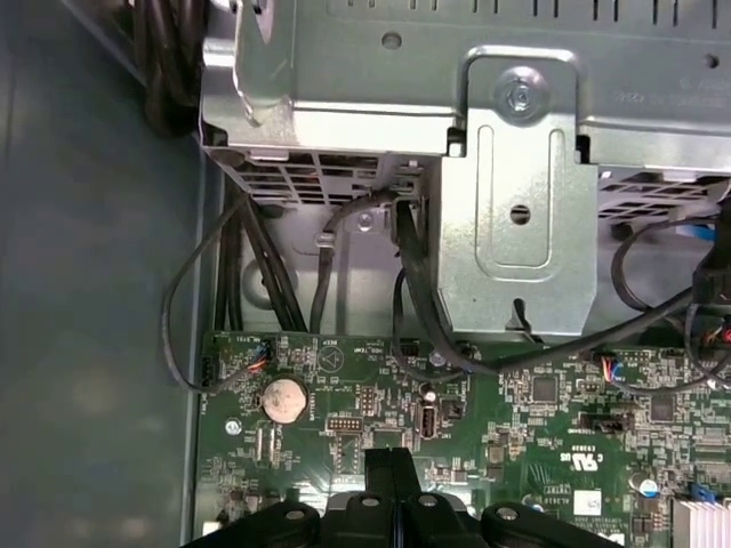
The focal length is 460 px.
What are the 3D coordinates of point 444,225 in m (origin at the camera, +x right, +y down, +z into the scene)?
(0.024, -0.016, 0.135)

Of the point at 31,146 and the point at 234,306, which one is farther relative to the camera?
the point at 234,306

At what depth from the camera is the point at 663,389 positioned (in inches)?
8.45

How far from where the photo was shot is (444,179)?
136mm

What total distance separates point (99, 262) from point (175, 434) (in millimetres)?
93

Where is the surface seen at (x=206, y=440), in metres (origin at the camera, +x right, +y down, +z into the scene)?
(-0.073, 0.075, 0.210)

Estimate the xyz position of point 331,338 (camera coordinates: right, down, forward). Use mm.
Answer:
(-15, 28, 214)

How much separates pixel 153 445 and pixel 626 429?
0.690 feet

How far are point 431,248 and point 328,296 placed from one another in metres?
0.096

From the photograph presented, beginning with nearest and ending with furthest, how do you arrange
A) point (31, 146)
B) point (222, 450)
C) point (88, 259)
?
point (31, 146), point (88, 259), point (222, 450)

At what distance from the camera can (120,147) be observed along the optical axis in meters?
0.139

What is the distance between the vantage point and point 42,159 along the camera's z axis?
107 millimetres

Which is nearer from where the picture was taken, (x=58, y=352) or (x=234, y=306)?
(x=58, y=352)

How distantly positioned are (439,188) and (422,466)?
0.452 feet

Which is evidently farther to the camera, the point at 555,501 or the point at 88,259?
the point at 555,501

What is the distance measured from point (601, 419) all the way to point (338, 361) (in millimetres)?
128

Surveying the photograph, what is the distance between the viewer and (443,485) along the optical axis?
8.34 inches

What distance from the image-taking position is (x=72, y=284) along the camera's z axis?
12.0 cm

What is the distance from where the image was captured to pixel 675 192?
17.0cm

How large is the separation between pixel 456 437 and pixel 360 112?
0.503 feet

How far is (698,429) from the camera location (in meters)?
0.216

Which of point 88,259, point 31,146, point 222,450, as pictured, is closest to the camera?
point 31,146

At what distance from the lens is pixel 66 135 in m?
0.116
